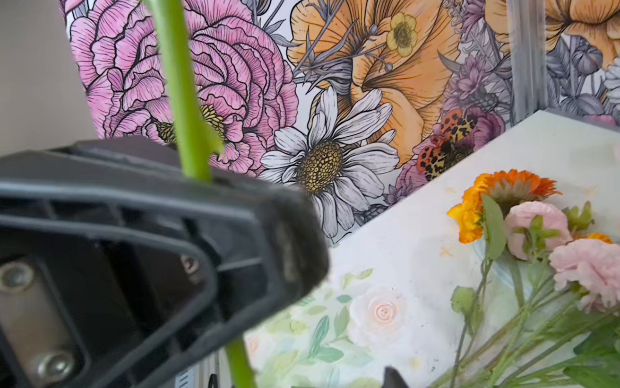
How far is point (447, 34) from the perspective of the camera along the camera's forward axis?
0.562 m

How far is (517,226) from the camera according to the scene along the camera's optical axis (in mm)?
412

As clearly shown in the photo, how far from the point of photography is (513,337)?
1.174 ft

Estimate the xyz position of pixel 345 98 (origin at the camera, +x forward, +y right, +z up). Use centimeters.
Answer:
(56.0, 6.3, 15.5)

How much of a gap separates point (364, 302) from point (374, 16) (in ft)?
1.403

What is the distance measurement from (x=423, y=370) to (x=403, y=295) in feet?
0.352

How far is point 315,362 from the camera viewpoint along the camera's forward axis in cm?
46.3

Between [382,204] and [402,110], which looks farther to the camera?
[382,204]

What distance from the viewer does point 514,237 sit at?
415mm

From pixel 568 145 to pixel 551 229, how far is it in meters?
0.225

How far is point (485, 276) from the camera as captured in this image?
0.412 m

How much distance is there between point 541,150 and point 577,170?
0.073 metres

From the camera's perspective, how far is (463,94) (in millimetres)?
625

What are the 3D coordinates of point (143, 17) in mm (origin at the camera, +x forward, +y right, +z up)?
(437, -221, 219)

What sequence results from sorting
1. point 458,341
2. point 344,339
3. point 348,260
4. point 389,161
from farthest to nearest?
point 389,161 → point 348,260 → point 344,339 → point 458,341

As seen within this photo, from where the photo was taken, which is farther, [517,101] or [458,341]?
[517,101]

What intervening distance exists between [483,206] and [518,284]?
120 millimetres

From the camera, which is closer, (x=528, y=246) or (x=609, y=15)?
(x=528, y=246)

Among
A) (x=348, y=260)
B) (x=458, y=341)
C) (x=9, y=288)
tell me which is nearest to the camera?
(x=9, y=288)

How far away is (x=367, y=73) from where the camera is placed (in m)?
0.553

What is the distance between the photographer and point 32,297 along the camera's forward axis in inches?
2.75

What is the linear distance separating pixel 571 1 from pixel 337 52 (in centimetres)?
38.6

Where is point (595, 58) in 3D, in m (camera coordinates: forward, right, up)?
(0.520, 0.474, 0.209)
